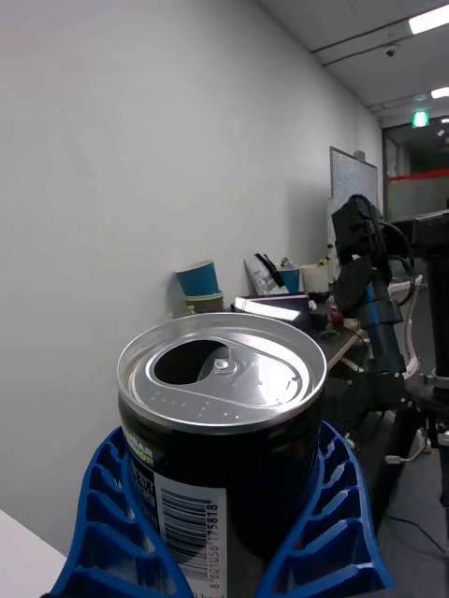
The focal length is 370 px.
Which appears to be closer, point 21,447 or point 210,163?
point 21,447

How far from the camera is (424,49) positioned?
3603mm

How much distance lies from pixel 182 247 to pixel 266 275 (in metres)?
0.767

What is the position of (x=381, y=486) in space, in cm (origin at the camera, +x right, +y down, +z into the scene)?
(31.7, 36.7, 72.0)

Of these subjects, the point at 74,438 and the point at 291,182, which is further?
the point at 291,182

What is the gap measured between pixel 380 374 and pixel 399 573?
4.596ft

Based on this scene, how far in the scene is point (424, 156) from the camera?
5.934m

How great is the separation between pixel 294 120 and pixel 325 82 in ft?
3.286

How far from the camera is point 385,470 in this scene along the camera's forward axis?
690 mm

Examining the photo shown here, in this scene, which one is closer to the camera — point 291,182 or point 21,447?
point 21,447

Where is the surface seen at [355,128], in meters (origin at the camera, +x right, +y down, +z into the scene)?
(1.677, -2.156, 4.524)

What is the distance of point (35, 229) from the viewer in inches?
49.52

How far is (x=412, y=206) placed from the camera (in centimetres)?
596.8

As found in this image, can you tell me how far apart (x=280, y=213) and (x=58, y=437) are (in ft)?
7.148

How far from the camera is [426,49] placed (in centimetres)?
361.0

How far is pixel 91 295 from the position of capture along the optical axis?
1.447m

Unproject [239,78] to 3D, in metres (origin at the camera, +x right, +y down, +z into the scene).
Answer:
(0.121, -1.427, 2.317)

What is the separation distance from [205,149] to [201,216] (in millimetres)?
374

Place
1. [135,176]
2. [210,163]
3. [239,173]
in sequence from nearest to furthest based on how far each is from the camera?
[135,176]
[210,163]
[239,173]

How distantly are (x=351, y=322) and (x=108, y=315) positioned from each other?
3.836 feet

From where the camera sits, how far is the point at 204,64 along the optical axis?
201.3 centimetres

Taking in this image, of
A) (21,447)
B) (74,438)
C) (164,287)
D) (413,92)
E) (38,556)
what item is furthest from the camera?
(413,92)

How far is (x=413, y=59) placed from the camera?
3757mm
